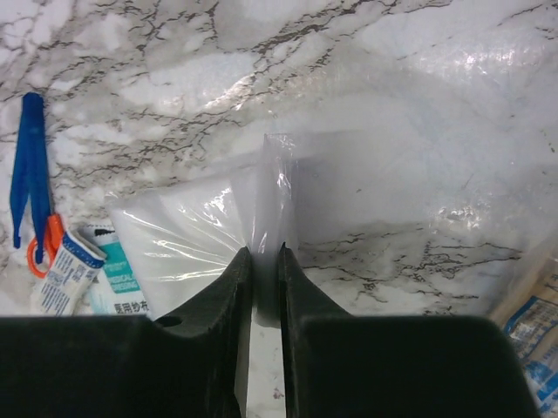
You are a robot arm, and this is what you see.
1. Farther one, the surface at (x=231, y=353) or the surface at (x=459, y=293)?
The surface at (x=459, y=293)
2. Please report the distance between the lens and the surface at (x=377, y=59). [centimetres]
14.1 centimeters
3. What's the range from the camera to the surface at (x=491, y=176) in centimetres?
14.1 centimeters
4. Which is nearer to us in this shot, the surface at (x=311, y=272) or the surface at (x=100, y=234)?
The surface at (x=311, y=272)
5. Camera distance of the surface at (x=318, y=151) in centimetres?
15.9 centimeters
